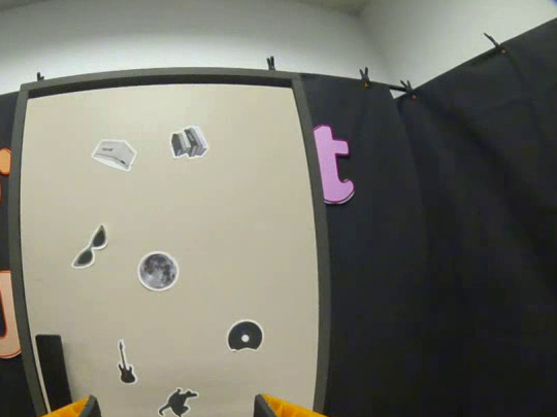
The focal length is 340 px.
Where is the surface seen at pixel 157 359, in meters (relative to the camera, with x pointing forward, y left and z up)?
(0.289, 0.115, -0.173)

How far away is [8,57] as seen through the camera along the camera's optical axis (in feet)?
2.878

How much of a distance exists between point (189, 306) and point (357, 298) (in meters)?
0.702

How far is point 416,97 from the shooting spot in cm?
104.6

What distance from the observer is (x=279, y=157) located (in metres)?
0.370

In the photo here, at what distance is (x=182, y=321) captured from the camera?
304 millimetres

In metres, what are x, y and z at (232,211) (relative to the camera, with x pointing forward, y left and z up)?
(0.342, 0.046, -0.003)

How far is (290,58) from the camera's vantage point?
1.129 metres

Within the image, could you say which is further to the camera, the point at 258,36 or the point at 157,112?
the point at 258,36

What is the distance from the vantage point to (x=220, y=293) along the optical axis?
0.321 metres

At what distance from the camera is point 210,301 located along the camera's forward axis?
0.316 meters

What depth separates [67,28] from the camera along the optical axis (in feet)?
3.214

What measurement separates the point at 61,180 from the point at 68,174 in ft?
0.036

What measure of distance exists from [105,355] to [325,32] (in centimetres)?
147.3

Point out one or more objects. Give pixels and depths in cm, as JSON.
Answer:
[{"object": "dark vertical handle", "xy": [53, 371], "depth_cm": 24.4}, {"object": "tall shoe cabinet", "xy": [174, 216], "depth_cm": 32.4}]

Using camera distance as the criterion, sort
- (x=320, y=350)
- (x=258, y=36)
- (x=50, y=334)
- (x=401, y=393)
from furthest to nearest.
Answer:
(x=258, y=36) → (x=401, y=393) → (x=320, y=350) → (x=50, y=334)

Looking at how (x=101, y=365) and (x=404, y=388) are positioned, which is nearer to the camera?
(x=101, y=365)

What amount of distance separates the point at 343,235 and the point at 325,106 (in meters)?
0.447
